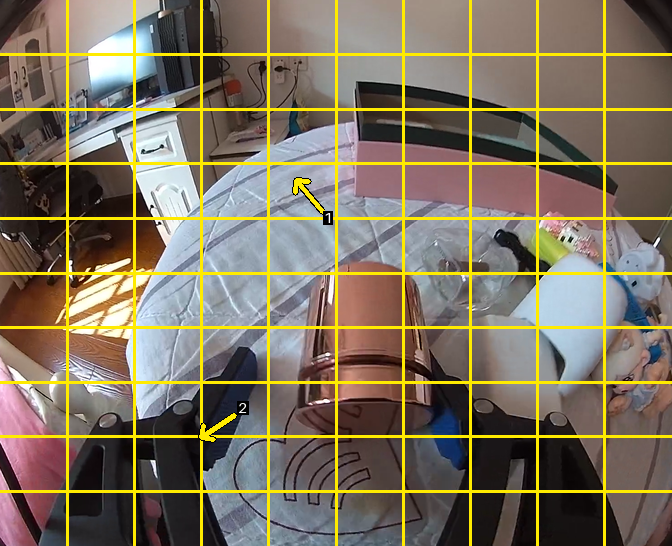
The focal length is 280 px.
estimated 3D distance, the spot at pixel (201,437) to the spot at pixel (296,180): 196 millimeters
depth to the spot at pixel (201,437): 61 millimeters
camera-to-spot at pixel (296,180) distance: 215 millimeters
